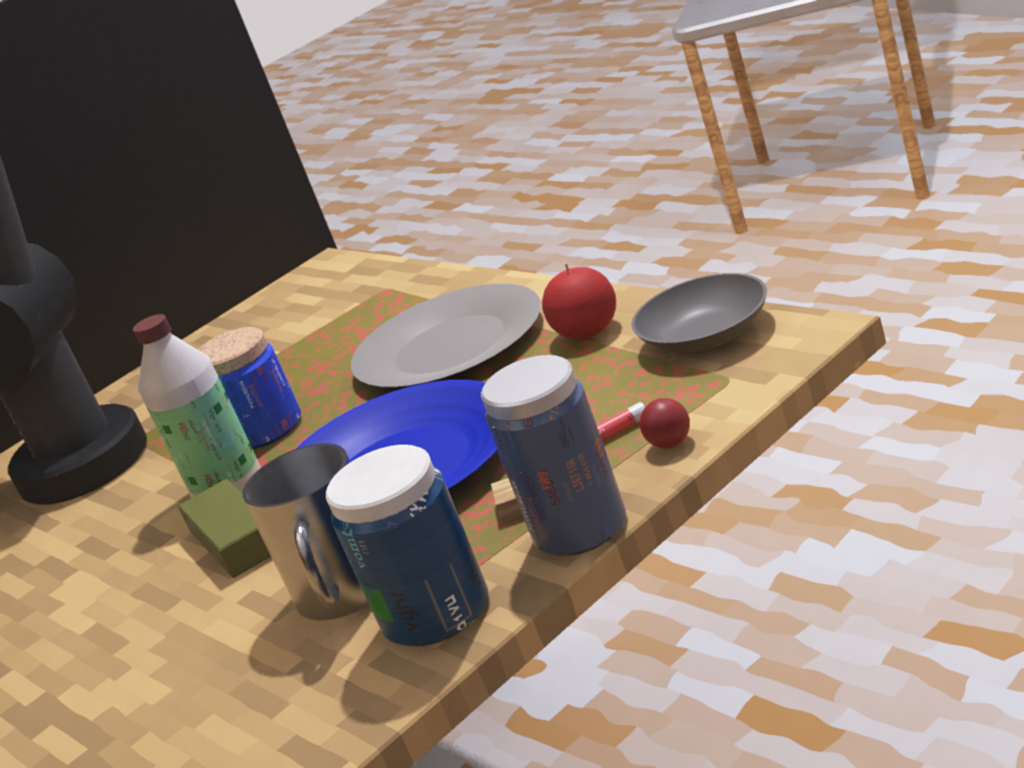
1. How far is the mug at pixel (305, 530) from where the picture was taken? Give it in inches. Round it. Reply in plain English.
About 43 inches from the camera.
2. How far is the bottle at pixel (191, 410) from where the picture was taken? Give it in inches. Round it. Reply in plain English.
About 53 inches from the camera.
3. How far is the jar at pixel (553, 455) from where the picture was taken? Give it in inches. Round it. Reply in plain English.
About 43 inches from the camera.
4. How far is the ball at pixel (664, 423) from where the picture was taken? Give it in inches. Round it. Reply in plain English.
About 47 inches from the camera.
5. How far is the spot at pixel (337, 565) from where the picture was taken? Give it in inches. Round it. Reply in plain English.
About 45 inches from the camera.
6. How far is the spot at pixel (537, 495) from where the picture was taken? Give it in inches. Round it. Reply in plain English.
About 43 inches from the camera.
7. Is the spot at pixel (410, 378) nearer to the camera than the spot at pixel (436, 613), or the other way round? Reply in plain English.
The spot at pixel (436, 613) is nearer the lens.
